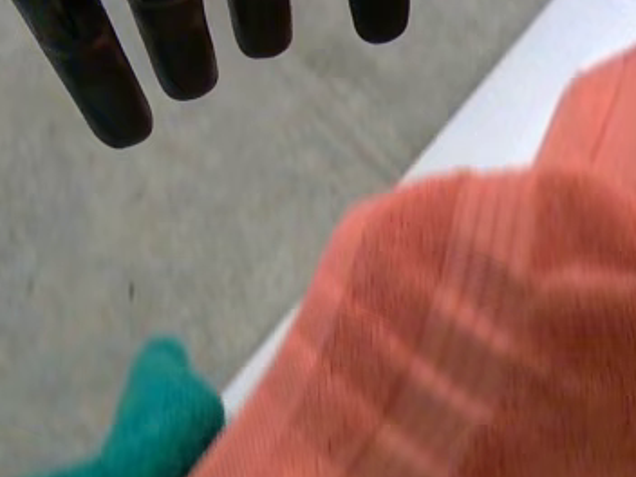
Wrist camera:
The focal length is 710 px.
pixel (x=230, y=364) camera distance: 21.5 inches
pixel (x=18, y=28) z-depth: 20.0 inches
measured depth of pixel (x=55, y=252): 20.1 inches
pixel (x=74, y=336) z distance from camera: 20.2 inches
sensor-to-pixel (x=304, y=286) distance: 22.3 inches
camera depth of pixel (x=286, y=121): 22.2 inches
